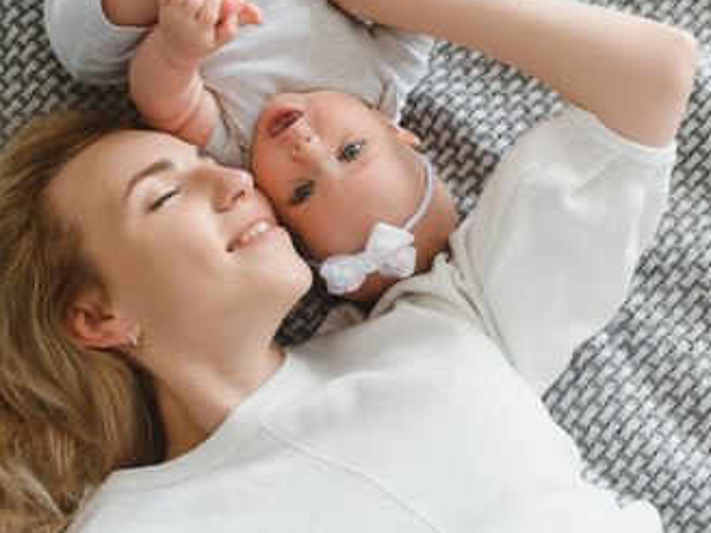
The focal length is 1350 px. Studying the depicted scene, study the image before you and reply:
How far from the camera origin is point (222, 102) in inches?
48.6

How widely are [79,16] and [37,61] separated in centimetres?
13

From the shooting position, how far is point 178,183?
1130mm

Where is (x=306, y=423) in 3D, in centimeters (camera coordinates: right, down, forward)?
(-4, 13, 115)

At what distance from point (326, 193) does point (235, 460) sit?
237 millimetres

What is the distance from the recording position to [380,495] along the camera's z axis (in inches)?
43.9

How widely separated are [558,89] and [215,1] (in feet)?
1.00

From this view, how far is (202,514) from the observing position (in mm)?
1130

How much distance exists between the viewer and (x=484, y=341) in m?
1.17

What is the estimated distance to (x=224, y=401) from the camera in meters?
1.17

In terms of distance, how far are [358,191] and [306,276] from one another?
0.09 m

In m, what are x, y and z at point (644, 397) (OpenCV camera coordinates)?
(0.27, 0.12, 1.25)

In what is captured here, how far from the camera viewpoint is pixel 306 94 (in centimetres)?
120

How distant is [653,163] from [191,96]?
0.40 meters

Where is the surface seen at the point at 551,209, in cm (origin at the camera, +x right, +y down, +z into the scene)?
(16, -5, 112)

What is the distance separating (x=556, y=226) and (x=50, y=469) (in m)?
0.49

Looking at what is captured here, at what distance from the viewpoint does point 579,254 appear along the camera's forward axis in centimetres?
114

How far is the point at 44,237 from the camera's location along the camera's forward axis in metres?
1.17
